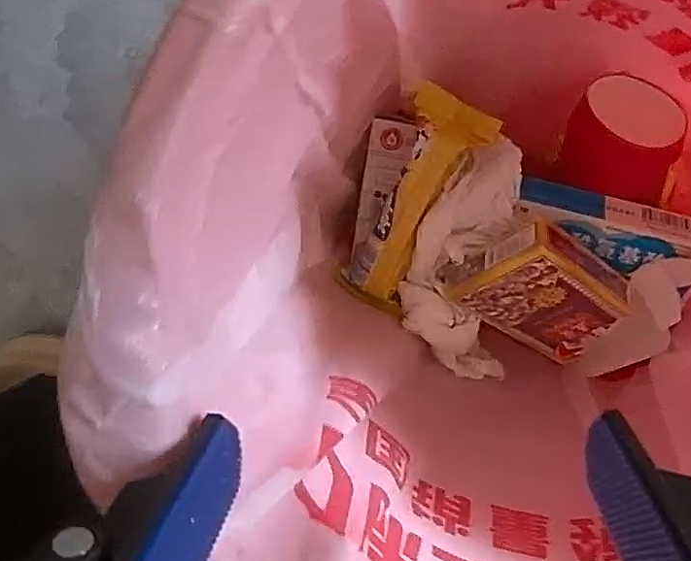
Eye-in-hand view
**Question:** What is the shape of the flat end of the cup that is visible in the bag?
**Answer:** The flat end of the cup is round.

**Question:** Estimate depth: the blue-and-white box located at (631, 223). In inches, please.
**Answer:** 10.1 inches

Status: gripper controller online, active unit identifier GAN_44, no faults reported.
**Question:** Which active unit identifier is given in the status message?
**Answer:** The identifier is GAN_44.

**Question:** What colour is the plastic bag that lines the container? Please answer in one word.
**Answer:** Pink

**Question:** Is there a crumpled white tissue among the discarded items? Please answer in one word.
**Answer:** Yes

